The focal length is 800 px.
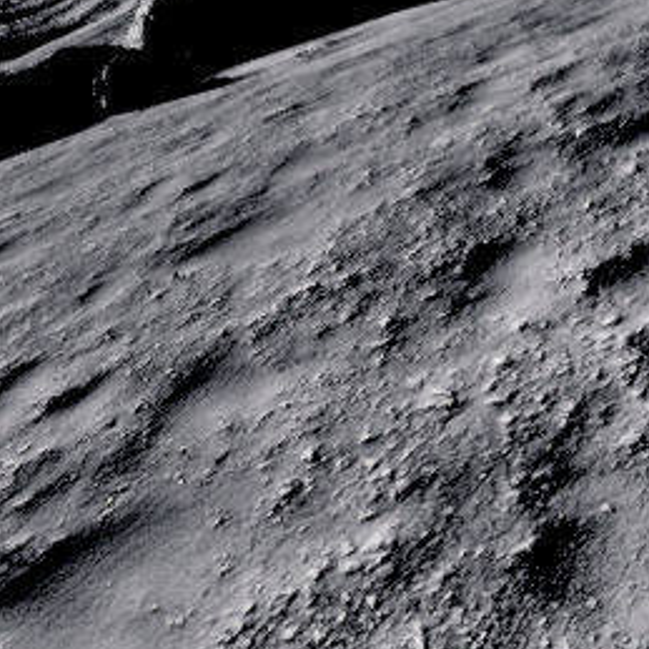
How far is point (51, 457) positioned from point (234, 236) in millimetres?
3097

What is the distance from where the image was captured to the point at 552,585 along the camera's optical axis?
329 centimetres

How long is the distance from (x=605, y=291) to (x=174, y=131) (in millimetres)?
9354

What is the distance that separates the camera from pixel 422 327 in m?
5.30

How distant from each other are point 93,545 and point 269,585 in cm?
130

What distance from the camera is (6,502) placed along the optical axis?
5.27m

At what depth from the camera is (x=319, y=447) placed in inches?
180

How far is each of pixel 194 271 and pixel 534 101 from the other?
3.78 metres

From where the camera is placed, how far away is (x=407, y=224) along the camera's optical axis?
22.0ft

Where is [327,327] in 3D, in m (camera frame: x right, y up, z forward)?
(0.00, -0.02, 5.71)

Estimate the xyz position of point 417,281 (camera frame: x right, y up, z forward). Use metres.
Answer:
(0.65, 0.31, 5.83)

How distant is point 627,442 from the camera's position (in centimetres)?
379

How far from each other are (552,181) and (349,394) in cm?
275

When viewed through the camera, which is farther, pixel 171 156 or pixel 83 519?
pixel 171 156

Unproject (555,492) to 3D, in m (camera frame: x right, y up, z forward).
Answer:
(1.04, -0.77, 3.69)

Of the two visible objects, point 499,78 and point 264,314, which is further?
point 499,78

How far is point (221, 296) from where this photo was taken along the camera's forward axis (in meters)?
6.79

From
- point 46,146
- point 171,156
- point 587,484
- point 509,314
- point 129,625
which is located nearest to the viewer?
point 587,484

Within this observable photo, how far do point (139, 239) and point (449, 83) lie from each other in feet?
13.6

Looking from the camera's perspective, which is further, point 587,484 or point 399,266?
point 399,266

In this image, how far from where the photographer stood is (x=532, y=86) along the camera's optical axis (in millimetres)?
8502

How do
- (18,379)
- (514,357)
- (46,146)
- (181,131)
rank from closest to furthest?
1. (514,357)
2. (18,379)
3. (181,131)
4. (46,146)

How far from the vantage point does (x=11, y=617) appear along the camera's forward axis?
14.1 ft
